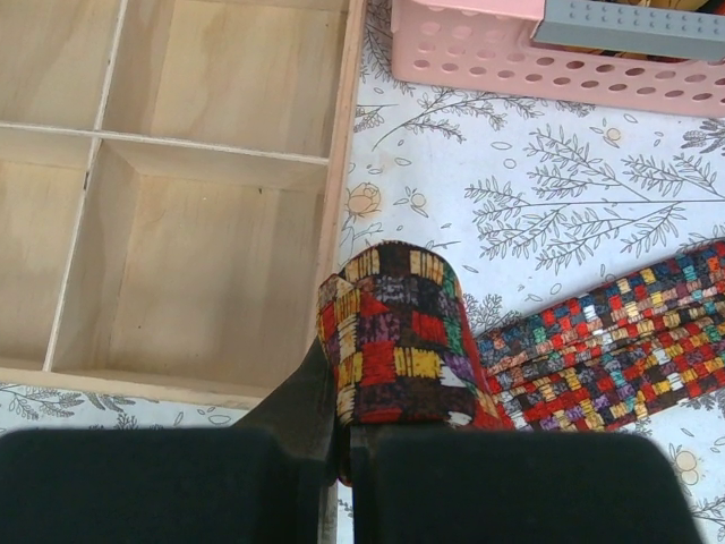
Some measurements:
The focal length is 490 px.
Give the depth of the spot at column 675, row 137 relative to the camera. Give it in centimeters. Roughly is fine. About 27 centimeters from the camera.
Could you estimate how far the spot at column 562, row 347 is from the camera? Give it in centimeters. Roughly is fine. 25 centimeters, roughly.
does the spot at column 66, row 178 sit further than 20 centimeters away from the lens yes
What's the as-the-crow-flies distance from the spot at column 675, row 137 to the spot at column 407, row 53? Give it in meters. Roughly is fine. That's roughly 0.16 meters.
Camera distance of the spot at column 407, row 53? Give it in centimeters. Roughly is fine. I'd say 25 centimeters.
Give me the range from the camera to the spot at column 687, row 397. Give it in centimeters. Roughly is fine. That's 24 centimeters.
